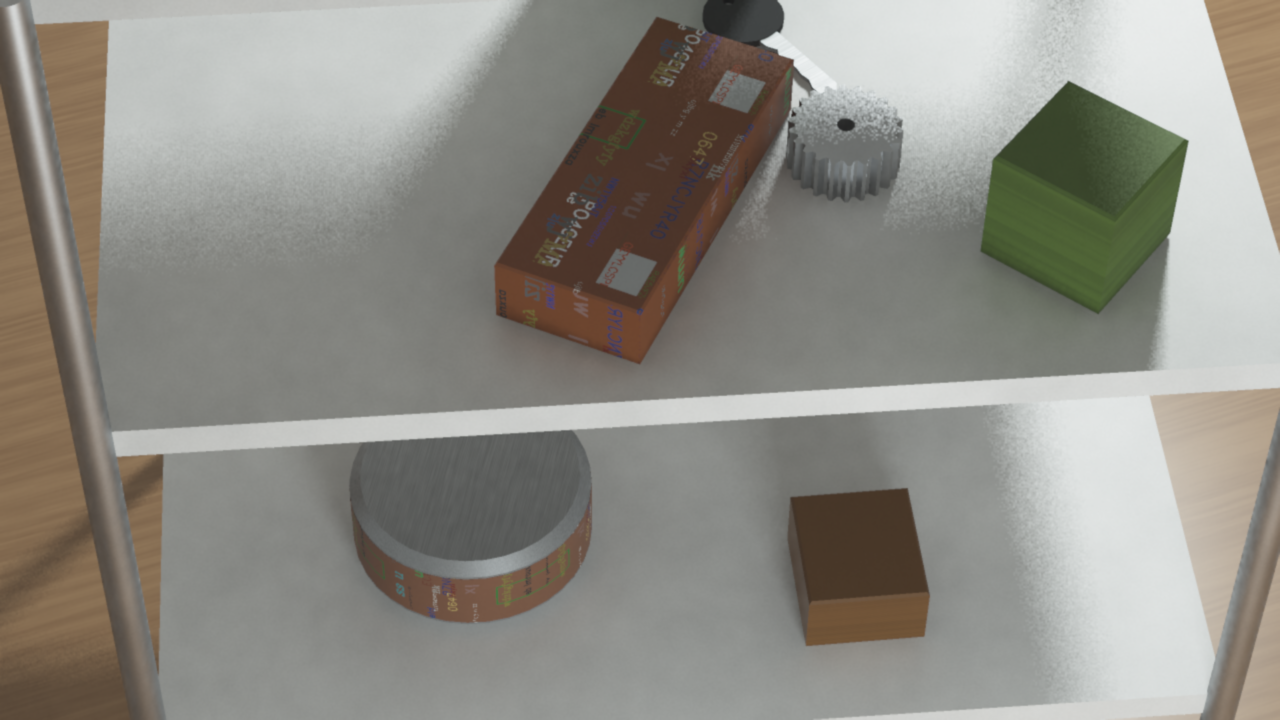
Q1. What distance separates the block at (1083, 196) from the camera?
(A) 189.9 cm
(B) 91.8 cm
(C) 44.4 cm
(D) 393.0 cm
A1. (B) 91.8 cm

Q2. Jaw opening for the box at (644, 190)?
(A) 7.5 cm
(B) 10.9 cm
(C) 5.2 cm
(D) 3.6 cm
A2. (C) 5.2 cm

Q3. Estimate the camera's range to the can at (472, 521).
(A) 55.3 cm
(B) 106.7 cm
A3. (B) 106.7 cm

